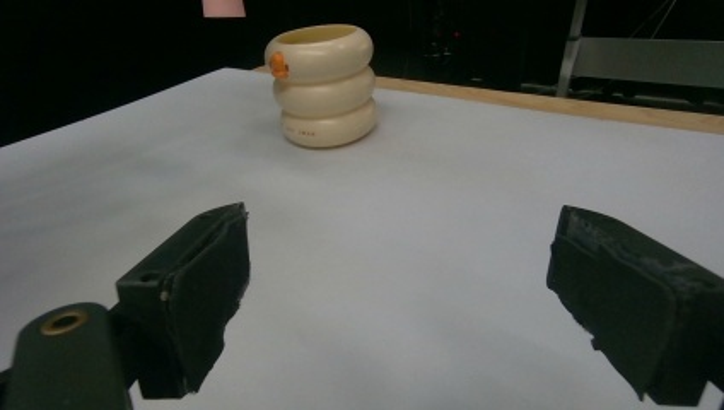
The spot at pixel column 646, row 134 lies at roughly 333 mm from the camera.
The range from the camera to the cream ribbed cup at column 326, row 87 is 334 mm.
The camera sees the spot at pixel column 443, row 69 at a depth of 1903 mm.
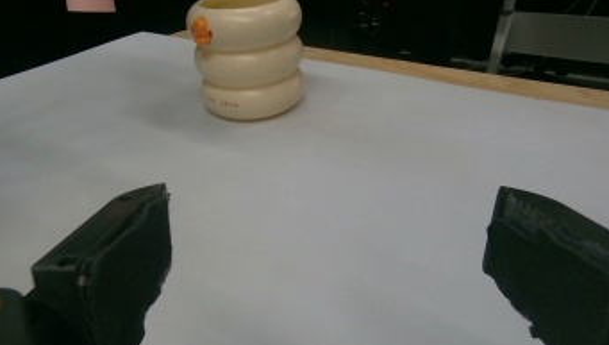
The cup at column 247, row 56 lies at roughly 331 mm from the camera.
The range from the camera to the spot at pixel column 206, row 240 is 239 mm.
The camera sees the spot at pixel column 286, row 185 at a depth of 284 mm.
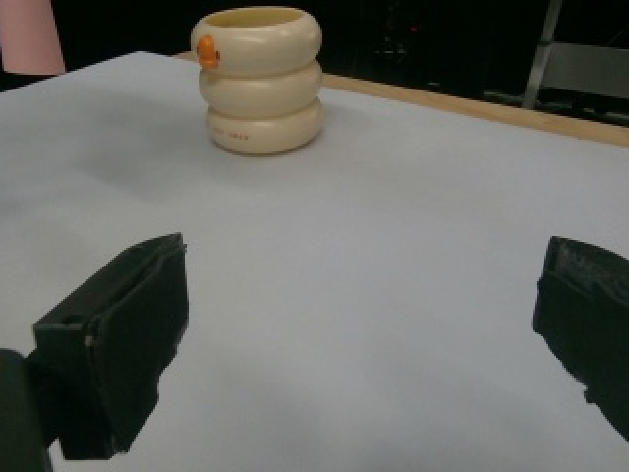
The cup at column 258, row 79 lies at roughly 319 mm from the camera.
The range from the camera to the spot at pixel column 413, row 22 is 1883 mm.
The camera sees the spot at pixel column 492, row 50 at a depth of 1560 mm.
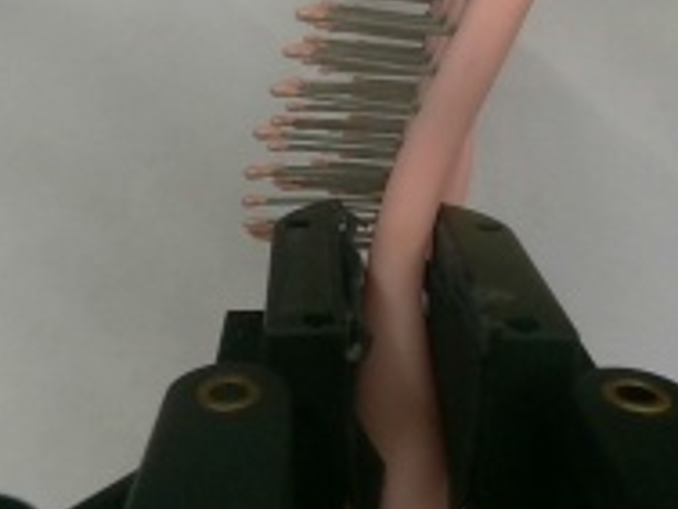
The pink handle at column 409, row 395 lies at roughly 91 mm from the camera.
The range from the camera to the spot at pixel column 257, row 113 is 212 mm.
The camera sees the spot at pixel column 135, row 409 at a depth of 171 mm.
